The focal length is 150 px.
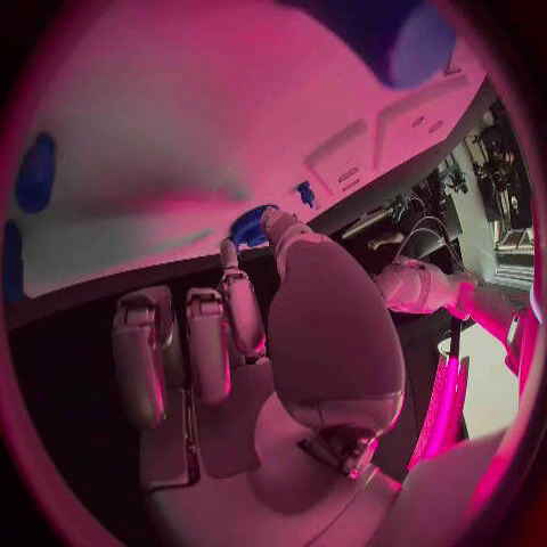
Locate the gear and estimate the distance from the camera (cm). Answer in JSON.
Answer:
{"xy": [251, 223], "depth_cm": 15.3}

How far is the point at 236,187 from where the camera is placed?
0.10m

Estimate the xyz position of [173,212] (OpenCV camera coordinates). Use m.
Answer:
(-0.067, -0.034, 0.092)

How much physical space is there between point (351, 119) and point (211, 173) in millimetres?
99

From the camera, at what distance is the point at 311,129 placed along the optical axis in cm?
7.8

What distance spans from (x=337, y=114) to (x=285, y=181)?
6.6 cm

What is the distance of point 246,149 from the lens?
0.245 ft

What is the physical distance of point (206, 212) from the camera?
116 mm

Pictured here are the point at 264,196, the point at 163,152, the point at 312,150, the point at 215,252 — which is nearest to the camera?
the point at 163,152

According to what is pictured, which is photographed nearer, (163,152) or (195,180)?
(163,152)

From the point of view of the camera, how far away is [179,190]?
0.08 meters

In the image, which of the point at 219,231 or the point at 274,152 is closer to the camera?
the point at 274,152

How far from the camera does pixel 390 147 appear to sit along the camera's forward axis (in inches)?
4.35

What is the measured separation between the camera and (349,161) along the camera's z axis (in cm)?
11.6

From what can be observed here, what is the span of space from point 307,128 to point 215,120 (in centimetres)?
5.6

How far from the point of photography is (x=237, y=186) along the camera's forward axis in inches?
4.10

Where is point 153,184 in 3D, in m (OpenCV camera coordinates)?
(-0.059, -0.037, 0.060)

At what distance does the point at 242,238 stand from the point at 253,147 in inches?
4.12
